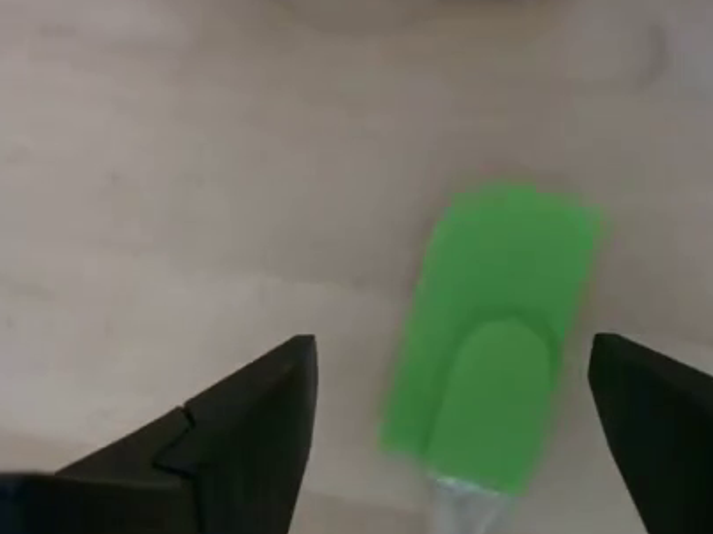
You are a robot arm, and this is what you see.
Seen from the camera, the green spatula located at (489, 349) lies at a depth of 119 mm.
A string stretched from the spot at pixel (581, 221) to the green spatula located at (489, 349) would measure 32 mm.
The distance between the lens and the spot at pixel (609, 287) is 114 mm.
The spot at pixel (577, 66) has a depth from the camera of 111 mm.
Given the spot at pixel (160, 435) and the spot at pixel (536, 280), the farther one from the lens is the spot at pixel (536, 280).
